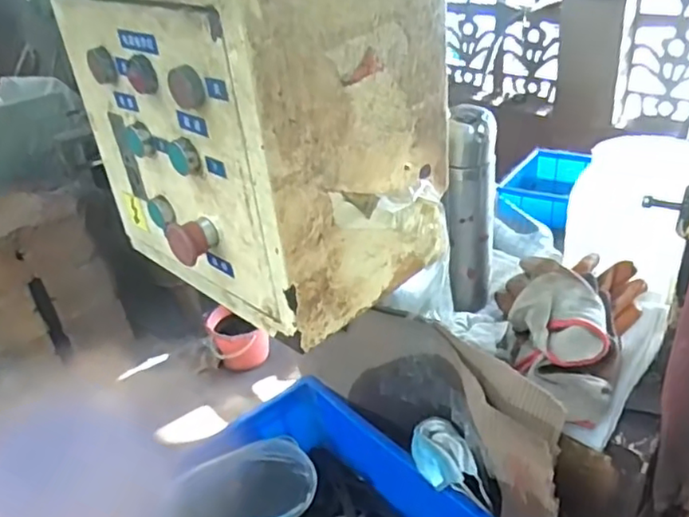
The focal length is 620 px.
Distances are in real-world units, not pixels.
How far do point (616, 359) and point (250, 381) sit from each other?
1718 mm

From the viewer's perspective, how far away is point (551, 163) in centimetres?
110.7

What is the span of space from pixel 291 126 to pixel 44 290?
190.5 centimetres

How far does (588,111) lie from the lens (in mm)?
2624

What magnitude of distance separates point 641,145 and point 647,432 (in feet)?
1.127

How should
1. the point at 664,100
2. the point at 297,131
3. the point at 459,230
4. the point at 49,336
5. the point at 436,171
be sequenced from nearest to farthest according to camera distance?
the point at 297,131, the point at 436,171, the point at 459,230, the point at 49,336, the point at 664,100

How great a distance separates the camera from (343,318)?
0.537m

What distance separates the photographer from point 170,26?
1.435 feet

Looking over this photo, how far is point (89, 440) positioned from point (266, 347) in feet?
2.209

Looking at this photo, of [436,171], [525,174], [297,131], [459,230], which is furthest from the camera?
[525,174]

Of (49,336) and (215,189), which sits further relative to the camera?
(49,336)

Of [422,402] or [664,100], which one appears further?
[664,100]

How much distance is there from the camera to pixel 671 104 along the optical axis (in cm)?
241.3

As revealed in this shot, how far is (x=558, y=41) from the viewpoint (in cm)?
267.6

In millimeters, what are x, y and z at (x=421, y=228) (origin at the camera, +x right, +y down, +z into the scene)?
(72, -28, 576)

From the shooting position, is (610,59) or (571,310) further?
(610,59)

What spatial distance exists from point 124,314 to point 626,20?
7.228ft

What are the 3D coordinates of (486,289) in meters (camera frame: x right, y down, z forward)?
(0.174, 0.038, 0.757)

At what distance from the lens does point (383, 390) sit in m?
0.766

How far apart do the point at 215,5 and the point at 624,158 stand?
0.547m

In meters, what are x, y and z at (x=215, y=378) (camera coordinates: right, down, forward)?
(-0.447, 0.417, 2.152)

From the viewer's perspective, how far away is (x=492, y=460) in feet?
1.984

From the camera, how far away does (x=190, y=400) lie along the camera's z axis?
211.5cm
